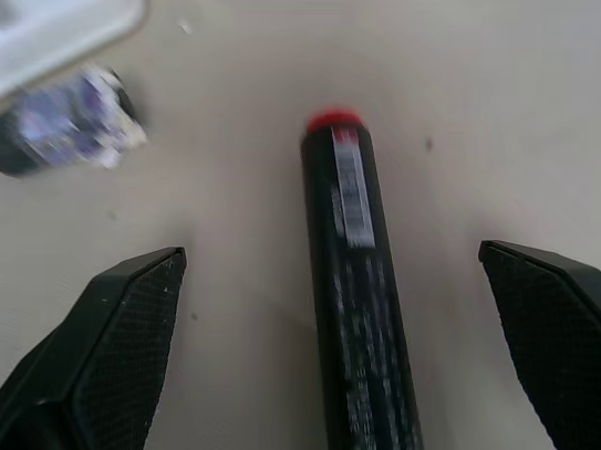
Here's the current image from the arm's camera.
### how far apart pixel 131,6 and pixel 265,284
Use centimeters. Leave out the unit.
9.9

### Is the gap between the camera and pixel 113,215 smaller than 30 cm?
Yes

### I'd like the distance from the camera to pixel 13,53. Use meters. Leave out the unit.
0.124

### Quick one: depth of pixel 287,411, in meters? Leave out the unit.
0.098

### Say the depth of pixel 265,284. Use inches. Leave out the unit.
4.3

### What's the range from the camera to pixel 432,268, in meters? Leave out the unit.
0.110

